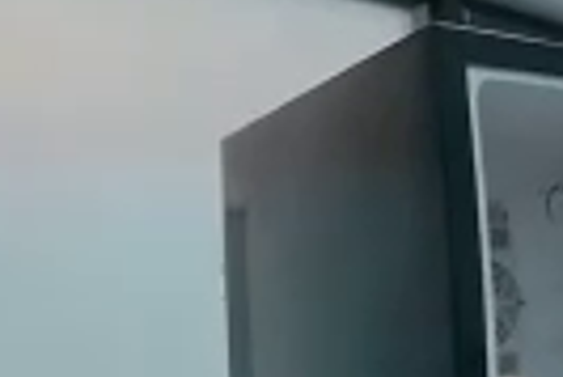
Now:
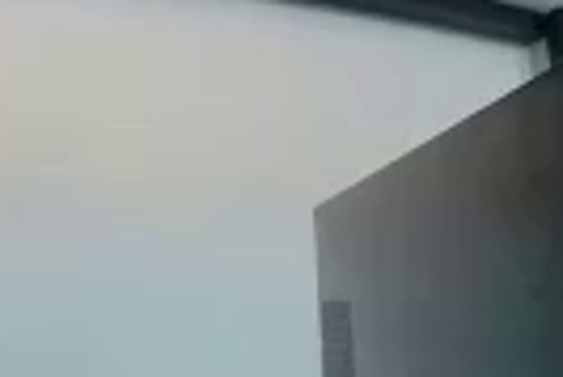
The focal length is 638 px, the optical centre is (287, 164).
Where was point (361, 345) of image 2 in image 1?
[261, 237]
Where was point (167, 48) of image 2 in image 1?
[96, 1]
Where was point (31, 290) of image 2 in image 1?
out of view
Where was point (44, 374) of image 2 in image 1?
out of view
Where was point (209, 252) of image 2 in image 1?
[130, 182]
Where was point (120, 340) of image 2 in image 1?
[54, 257]
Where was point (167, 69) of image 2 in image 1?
[96, 20]
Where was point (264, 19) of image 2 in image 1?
out of view
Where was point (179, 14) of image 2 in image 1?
out of view
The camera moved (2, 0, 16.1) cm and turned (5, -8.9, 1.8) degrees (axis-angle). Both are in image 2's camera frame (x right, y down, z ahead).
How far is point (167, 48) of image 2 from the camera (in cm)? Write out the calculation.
In image 1: (96, 1)
Lens distortion: too large to triangulate
Depth: about 101.7 cm
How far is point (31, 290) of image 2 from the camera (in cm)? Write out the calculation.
In image 1: out of view, so can't triangulate
Depth: about 83.9 cm
